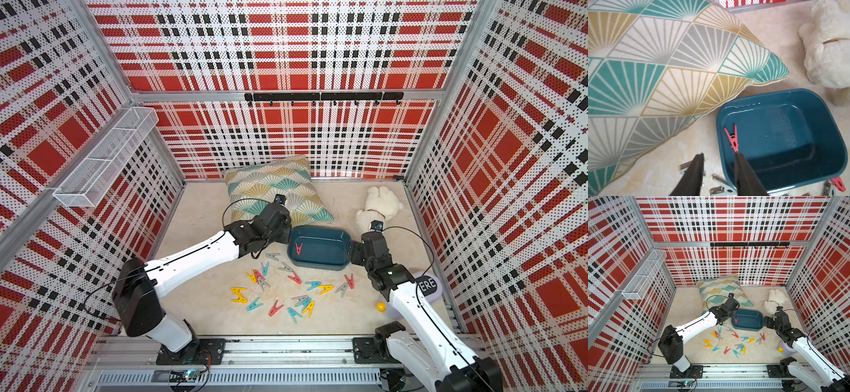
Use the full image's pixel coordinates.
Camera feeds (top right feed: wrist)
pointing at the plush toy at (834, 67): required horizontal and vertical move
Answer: right 10.2 inches, up 1.2 inches
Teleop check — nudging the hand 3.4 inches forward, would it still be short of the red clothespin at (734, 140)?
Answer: yep
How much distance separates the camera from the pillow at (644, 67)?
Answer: approx. 5.8 inches
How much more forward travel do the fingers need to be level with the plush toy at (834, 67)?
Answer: approx. 7.2 inches
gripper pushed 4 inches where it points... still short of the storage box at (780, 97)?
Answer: yep
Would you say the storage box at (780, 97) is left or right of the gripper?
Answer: right
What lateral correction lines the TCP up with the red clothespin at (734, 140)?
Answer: right 1.5 inches
